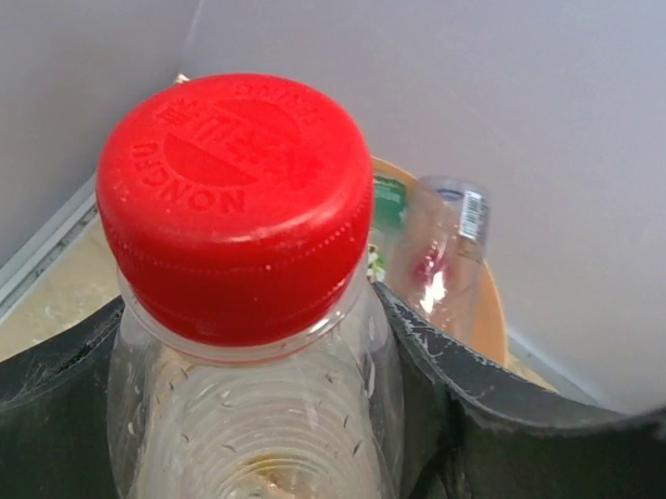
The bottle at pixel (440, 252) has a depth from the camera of 35.1 centimeters.
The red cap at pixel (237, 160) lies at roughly 8.2 centimeters from the camera.
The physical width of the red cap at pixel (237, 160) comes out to 4.1 centimeters.
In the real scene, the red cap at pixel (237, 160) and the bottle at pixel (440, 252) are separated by 29.2 centimeters, point to point.
